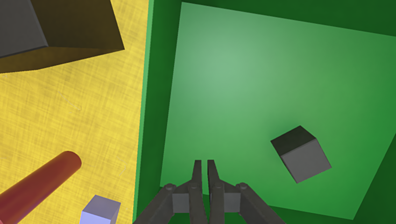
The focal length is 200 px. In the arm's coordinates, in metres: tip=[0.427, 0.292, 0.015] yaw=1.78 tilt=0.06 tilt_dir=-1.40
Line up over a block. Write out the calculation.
Block: at (300, 154)
Where the gripper would land: (205, 140)
Gap right in the picture: about 0.082 m
Gap up in the picture: about 0.003 m
Picture right, in the arm's axes = (cos(yaw), sin(yaw)) = (cos(1.78), sin(1.78)) = (-0.208, 0.978)
Picture up, in the arm's axes = (-sin(yaw), cos(yaw)) = (-0.978, -0.208)
Move = gap right * picture right + gap up * picture up = 0.082 * (-0.208, 0.978) + 0.003 * (-0.978, -0.208) = (-0.020, 0.080) m
New position = tip + move = (0.427, 0.292) + (-0.020, 0.080) = (0.407, 0.372) m
Length of the move = sqrt((-0.020)^2 + 0.080^2) = 0.082 m
Lined up before moving (within 0.02 m)? 0.082 >= 0.02, so no
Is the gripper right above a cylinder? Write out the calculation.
Cylinder: at (36, 187)
Where the gripper would land: (205, 140)
Gap right in the picture: about -0.145 m
Gap up in the picture: about -0.022 m
Picture right, in the arm's axes = (cos(yaw), sin(yaw)) = (cos(1.78), sin(1.78)) = (-0.208, 0.978)
Picture up, in the arm's axes = (-sin(yaw), cos(yaw)) = (-0.978, -0.208)
Move = gap right * picture right + gap up * picture up = -0.145 * (-0.208, 0.978) + (-0.022) * (-0.978, -0.208) = (0.052, -0.137) m
New position = tip + move = (0.427, 0.292) + (0.052, -0.137) = (0.479, 0.155) m
Length of the move = sqrt(0.052^2 + (-0.137)^2) = 0.147 m
Lined up (within 0.02 m)? 0.147 >= 0.02, so no
